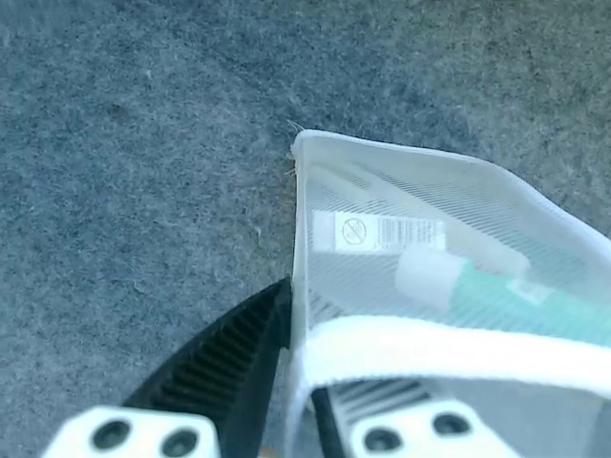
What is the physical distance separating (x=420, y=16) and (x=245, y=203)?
0.496 ft

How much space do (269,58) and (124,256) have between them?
147 mm

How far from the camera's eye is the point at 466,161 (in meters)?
0.257

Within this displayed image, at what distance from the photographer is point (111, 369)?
0.877 feet

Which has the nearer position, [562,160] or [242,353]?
[242,353]

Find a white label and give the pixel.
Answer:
(377, 232)

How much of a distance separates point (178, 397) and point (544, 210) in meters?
0.242

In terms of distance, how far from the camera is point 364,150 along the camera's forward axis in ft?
0.818

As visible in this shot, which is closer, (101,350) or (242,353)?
(242,353)

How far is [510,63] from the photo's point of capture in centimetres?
25.9

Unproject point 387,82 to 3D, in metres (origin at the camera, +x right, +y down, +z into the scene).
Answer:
(0.049, -0.088, 0.258)

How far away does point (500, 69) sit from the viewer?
0.259 meters

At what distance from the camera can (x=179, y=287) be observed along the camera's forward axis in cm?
26.5

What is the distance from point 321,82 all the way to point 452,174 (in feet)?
0.309

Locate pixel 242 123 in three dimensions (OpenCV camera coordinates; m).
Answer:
(-0.038, -0.063, 0.258)

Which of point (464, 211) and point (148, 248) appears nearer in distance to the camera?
point (464, 211)

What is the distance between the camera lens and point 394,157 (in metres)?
0.249

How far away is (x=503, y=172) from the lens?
0.261 metres
